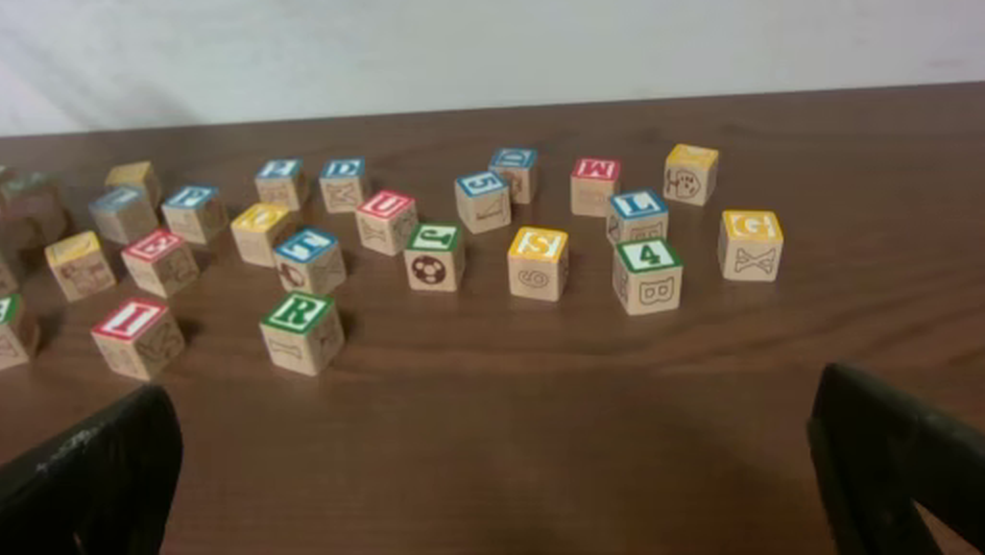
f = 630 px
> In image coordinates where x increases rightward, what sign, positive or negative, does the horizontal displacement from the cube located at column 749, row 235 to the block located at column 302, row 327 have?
Negative.
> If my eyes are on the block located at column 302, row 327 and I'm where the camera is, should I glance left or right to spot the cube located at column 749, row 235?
Right.
